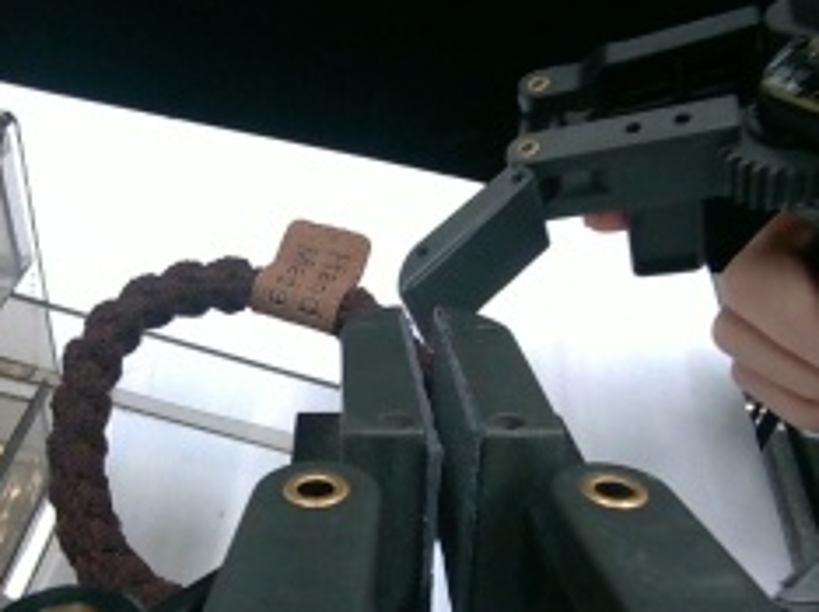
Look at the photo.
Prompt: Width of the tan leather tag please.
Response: 1.5cm.

